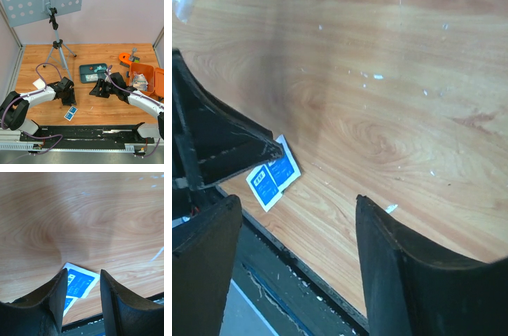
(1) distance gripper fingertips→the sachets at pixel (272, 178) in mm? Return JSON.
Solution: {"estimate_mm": 190}
